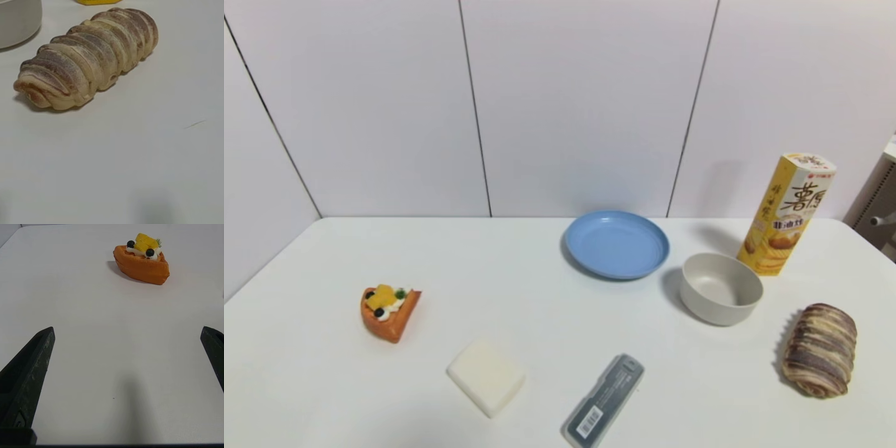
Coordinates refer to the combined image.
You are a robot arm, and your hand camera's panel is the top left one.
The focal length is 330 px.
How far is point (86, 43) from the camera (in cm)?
27.7
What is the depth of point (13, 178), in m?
0.234
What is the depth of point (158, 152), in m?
0.242
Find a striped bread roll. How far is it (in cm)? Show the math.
Position in the image: (87, 58)
Opposite edges: (68, 31), (107, 89)
Size in pixels = sqrt((107 - 68)^2 + (89 - 31)^2) = 70 px
Real size ≈ 6.2 cm
Distance = focal length * real size / size in pixels = 330 * 6.2 / 70 = 29.2 cm
